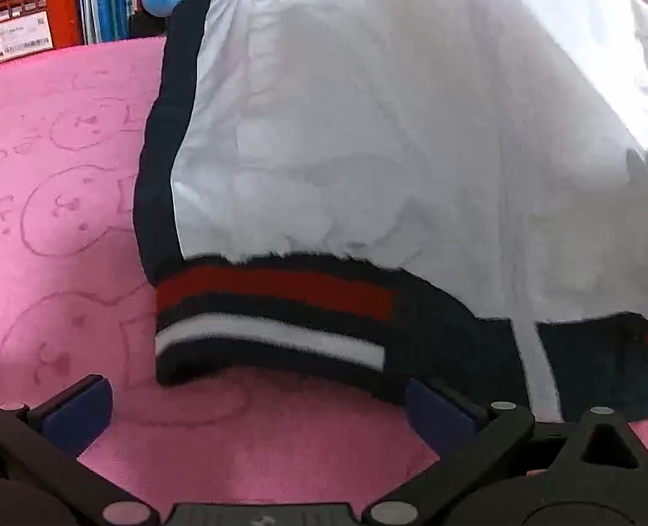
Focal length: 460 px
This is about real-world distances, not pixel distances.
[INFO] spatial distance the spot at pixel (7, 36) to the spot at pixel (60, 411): 457 millimeters
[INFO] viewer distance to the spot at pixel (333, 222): 167 millimeters
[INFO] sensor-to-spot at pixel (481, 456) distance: 77 millimeters
